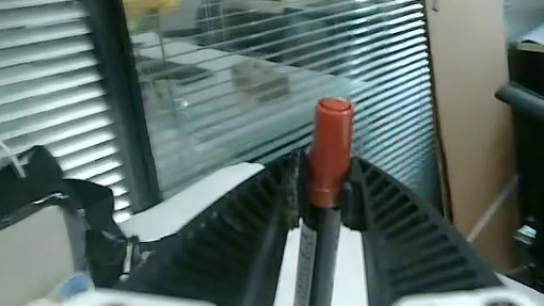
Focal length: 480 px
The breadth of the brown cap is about 0.4 in.
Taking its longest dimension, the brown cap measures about 1.2 in.
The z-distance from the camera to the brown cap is 5.0 in.
